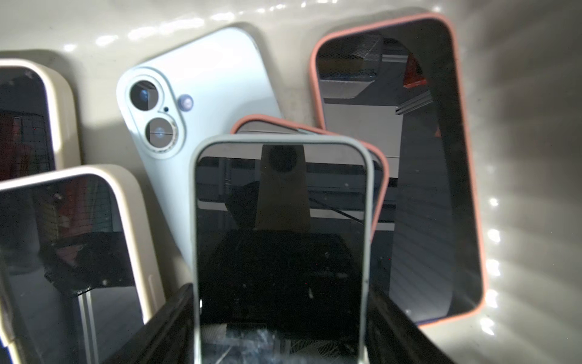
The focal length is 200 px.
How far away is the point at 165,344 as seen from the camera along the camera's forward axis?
6.0 centimetres

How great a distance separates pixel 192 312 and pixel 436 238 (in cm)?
13.2

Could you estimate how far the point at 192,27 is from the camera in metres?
0.109

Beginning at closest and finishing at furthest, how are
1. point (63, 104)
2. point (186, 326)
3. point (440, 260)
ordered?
1. point (186, 326)
2. point (63, 104)
3. point (440, 260)

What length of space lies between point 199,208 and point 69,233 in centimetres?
6.3

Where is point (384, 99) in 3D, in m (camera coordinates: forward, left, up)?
(0.110, -0.055, 0.040)

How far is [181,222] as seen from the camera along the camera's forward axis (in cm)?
11.2

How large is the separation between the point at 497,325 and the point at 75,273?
0.234 meters

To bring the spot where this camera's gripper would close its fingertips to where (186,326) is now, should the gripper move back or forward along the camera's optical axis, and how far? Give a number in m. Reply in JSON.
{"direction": "back", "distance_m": 0.022}

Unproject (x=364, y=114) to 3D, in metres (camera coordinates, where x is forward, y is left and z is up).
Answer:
(0.110, -0.045, 0.033)

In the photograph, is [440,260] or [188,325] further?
[440,260]

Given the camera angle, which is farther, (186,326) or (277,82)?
(277,82)

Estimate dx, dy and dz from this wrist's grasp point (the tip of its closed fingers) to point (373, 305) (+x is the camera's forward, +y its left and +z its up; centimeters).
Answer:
(-1.3, -3.7, 0.3)

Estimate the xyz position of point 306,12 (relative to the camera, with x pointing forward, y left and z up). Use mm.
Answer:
(109, -13, 83)

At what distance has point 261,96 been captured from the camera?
10.2cm

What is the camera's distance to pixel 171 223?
0.113 metres

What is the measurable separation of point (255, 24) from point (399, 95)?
0.278 ft

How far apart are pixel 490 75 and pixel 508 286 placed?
11.7 cm

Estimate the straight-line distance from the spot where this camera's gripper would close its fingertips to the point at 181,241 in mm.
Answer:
62

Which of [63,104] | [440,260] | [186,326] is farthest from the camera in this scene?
[440,260]

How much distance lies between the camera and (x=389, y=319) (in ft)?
0.247

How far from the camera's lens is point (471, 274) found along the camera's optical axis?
0.122 meters

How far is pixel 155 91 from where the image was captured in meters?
0.103

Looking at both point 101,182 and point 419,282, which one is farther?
point 419,282

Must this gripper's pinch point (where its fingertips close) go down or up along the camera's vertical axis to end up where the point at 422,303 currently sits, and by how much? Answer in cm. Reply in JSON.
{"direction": "down", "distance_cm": 2.0}

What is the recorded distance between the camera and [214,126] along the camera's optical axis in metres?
0.102

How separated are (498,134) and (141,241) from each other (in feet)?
0.635
